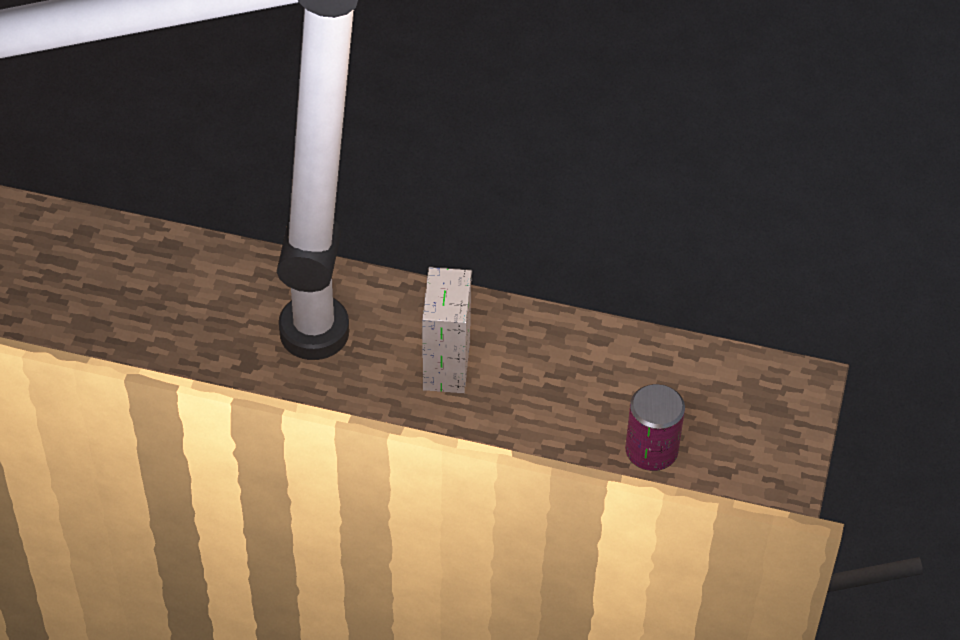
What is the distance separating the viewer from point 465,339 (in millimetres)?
3108

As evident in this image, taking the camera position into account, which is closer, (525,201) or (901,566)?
(901,566)

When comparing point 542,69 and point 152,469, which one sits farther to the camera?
point 542,69

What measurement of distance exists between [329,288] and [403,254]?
999 millimetres

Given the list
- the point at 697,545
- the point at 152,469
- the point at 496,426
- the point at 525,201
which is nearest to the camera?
the point at 697,545

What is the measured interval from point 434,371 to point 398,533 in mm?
624

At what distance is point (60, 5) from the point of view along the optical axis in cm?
279.7

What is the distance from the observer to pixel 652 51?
449.0cm

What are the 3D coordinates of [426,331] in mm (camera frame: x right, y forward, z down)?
(-73, 3101, 16)

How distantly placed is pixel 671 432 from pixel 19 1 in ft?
6.731

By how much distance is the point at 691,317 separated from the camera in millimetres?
4082

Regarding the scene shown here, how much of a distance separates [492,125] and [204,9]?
166.4 cm

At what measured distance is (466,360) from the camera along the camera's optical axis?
125.58 inches

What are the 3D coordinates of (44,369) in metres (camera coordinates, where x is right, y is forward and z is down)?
(-0.478, 2.495, 0.054)

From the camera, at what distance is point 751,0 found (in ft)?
15.035

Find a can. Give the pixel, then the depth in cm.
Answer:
(654, 427), 304.7 cm

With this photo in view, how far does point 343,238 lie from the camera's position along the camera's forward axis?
4.181m

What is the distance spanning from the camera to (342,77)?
9.252ft
